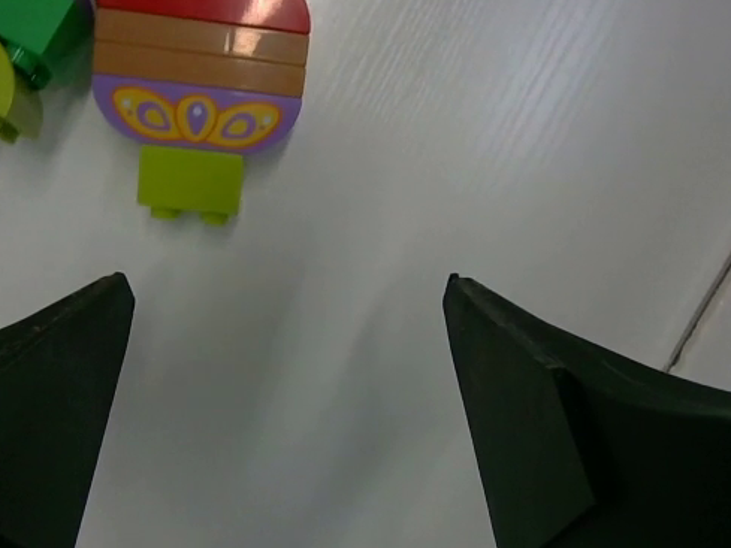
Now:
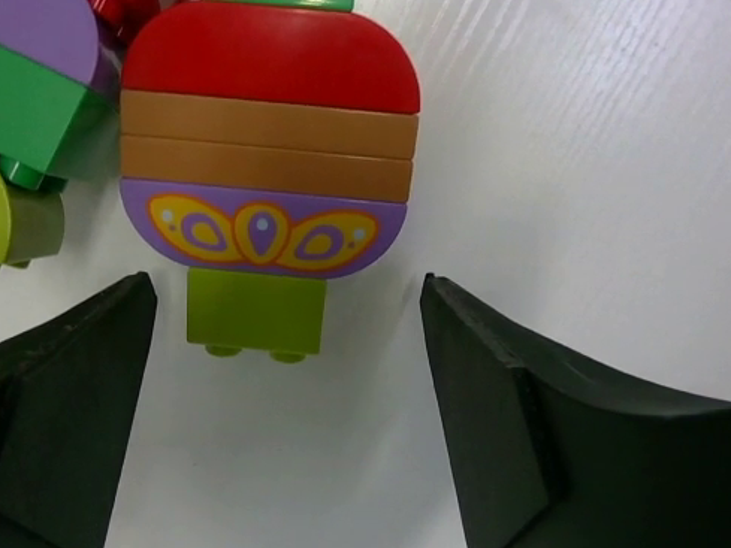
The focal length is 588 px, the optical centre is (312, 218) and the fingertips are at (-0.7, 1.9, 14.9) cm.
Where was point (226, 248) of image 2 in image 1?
[170, 129]
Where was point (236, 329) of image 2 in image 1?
[175, 192]
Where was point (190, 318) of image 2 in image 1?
[141, 184]
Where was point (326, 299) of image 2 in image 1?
[244, 172]
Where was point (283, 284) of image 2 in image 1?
[211, 158]
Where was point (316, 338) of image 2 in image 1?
[235, 200]
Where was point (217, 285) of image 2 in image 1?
[162, 159]
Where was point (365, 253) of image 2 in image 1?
[271, 134]
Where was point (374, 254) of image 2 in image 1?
[278, 136]
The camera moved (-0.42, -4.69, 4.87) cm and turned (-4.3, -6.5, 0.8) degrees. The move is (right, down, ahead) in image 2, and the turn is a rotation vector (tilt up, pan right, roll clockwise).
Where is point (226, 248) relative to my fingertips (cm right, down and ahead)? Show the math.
In image 1: (170, 129)
Lens distortion: small
With the camera's turn undone = (170, 129) rotated by (4.3, 6.5, -0.8) degrees = (236, 87)
Parallax in y = 87 − 248 = -161 px
Pixels from centre = 87 − 218 = -131 px
Depth = (focal length × move down − pixels from centre × move ahead) ÷ parallax = (588 × (-4.69) − (-131) × 4.87) ÷ (-161) = (-2757.72 − (-637.97)) ÷ (-161) = -2119.75 ÷ (-161) = 13.2 cm
Right of the camera = (x − centre x) × depth ÷ focal length = (226 − 312) × 13.2 ÷ 588 = -1.9 cm
Down from the camera = (y − centre y) × depth ÷ focal length = (248 − 218) × 13.2 ÷ 588 = 0.7 cm
From the fingertips = (right, down, depth) − fingertips = (-1.9, 0.7, 13.2) − (-0.7, 1.9, 14.9) = (-1.2, -1.2, -1.7) cm
Between the fingers? no
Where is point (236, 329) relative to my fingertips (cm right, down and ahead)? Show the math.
In image 1: (175, 192)
Lens distortion: small
With the camera's turn undone = (175, 192) rotated by (4.3, 6.5, -0.8) degrees = (243, 150)
Parallax in y = 150 − 329 = -179 px
Pixels from centre = 150 − 218 = -68 px
Depth = (focal length × move down − pixels from centre × move ahead) ÷ parallax = (588 × (-4.69) − (-68) × 4.87) ÷ (-179) = (-2757.72 − (-331.16)) ÷ (-179) = -2426.56 ÷ (-179) = 13.6 cm
Right of the camera = (x − centre x) × depth ÷ focal length = (236 − 312) × 13.6 ÷ 588 = -1.8 cm
Down from the camera = (y − centre y) × depth ÷ focal length = (329 − 218) × 13.6 ÷ 588 = 2.6 cm
From the fingertips = (right, down, depth) − fingertips = (-1.8, 2.6, 13.6) − (-0.7, 1.9, 14.9) = (-1.1, 0.7, -1.3) cm
Between the fingers? yes
